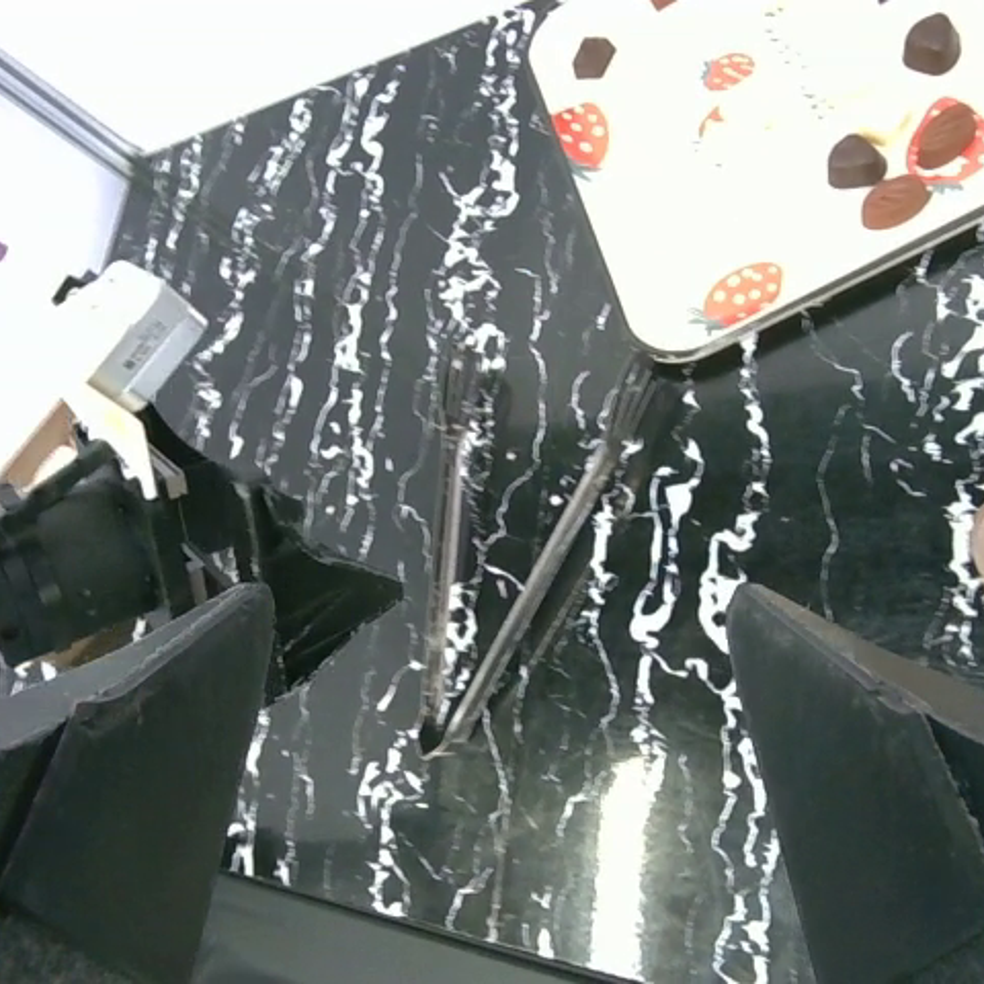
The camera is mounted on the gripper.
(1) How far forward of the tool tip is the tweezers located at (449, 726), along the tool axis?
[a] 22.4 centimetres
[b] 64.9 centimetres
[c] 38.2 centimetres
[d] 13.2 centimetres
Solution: [d] 13.2 centimetres
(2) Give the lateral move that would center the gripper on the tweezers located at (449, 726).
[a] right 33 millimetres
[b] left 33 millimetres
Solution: [b] left 33 millimetres
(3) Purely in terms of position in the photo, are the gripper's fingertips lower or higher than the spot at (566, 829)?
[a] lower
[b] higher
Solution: [b] higher
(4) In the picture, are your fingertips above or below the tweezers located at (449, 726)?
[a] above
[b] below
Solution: [a] above
